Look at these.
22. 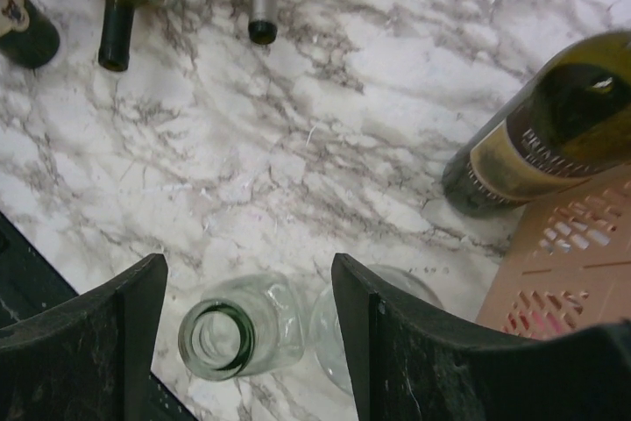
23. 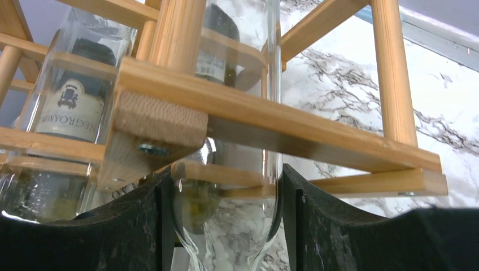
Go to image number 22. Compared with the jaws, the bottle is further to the right in the image.
